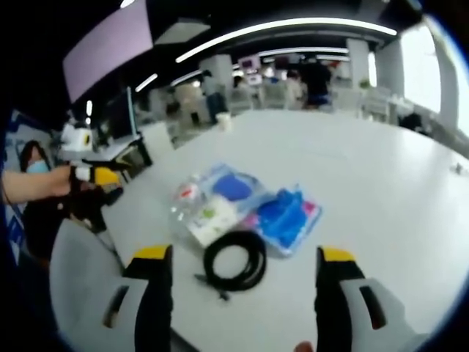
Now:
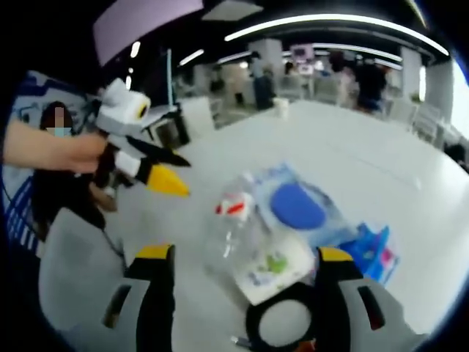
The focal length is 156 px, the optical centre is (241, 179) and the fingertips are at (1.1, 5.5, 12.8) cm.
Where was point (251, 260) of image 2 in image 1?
[195, 215]
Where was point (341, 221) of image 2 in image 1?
[264, 190]
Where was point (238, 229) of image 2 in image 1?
[188, 204]
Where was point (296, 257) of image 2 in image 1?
[222, 208]
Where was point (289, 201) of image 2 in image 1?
[226, 186]
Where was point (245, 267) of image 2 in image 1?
[191, 219]
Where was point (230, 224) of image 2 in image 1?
[183, 202]
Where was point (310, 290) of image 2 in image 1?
[243, 234]
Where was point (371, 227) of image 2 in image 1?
[289, 190]
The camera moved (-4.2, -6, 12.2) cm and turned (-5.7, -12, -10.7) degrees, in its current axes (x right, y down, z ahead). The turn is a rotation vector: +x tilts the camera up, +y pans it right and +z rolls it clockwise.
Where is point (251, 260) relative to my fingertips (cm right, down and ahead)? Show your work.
In image 1: (195, 215)
Lens distortion: too large to triangulate
Depth by eye ≈ 14.7 cm
Right of the camera ≈ 1.1 cm
Down from the camera ≈ 8.5 cm
From the fingertips = (right, down, depth) − fingertips = (1.1, 8.5, 14.7) − (1.1, 5.5, 12.8) = (0.0, 3.0, 1.9) cm
Between the fingers? no
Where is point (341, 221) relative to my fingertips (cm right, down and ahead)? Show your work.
In image 1: (264, 190)
Lens distortion: too large to triangulate
Depth by eye ≈ 20.7 cm
Right of the camera ≈ 16.2 cm
Down from the camera ≈ 6.8 cm
From the fingertips = (right, down, depth) − fingertips = (16.2, 6.8, 20.7) − (1.1, 5.5, 12.8) = (15.1, 1.3, 7.9) cm
Between the fingers? no
